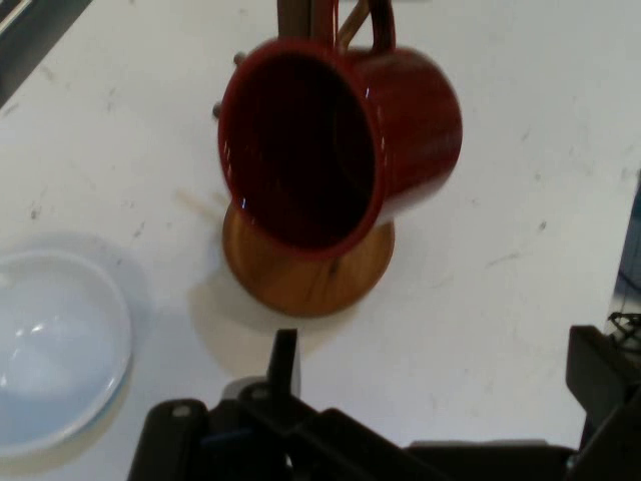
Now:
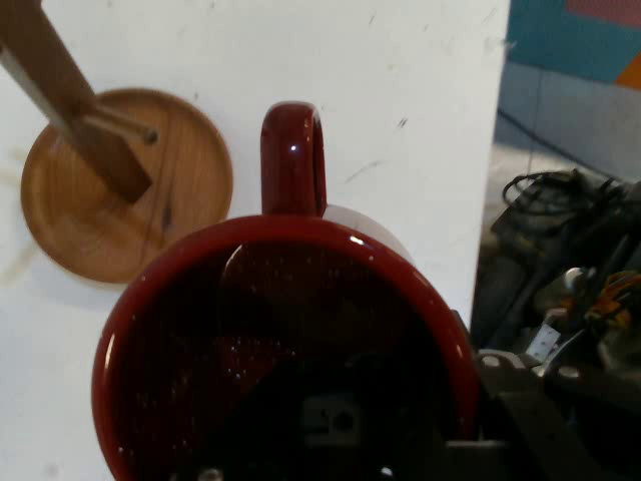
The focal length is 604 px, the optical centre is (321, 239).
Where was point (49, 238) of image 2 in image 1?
[238, 266]
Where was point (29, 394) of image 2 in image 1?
[197, 390]
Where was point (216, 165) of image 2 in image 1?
[378, 233]
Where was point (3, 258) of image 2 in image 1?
[195, 276]
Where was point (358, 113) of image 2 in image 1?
[503, 212]
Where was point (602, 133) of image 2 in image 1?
out of view
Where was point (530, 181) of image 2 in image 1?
[626, 320]
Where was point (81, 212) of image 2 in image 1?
[265, 251]
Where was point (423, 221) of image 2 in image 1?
[553, 312]
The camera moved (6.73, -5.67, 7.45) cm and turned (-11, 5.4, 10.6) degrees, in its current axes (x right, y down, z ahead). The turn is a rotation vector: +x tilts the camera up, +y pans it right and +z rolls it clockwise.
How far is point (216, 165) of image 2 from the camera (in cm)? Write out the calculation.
Same point in image 1: (378, 233)
Lens distortion: small
With the camera's turn undone = (378, 233) rotated by (11, -5.4, -10.6) degrees = (309, 111)
Shift in x = 309 - 216 = 93 px
Pixels from centre = 309 - 321 = -12 px
Depth = (focal length * move right - pixels from centre * move ahead) / shift = (604 * 6.73 - (-12) * 7.45) / 93 = (4064.92 - (-89.4)) / 93 = 4154.32 / 93 = 44.7 cm
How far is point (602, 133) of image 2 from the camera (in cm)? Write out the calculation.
Same point in image 1: out of view, so can't triangulate
Depth by eye ≈ 116.9 cm
